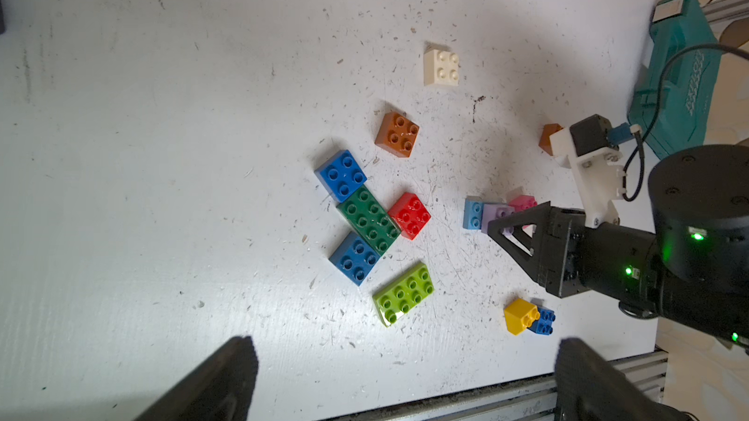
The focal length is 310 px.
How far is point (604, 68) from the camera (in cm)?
50.3
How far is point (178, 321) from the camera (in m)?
0.229
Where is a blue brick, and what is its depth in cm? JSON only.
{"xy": [340, 174], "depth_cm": 26.6}
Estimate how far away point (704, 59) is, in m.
0.580
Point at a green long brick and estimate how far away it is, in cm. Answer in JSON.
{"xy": [362, 211], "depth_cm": 28.8}
